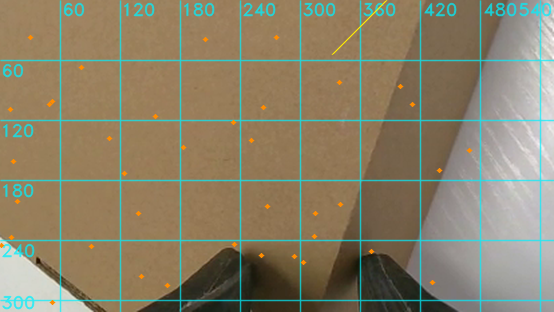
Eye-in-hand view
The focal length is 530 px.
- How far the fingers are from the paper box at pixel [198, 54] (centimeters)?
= 6.8
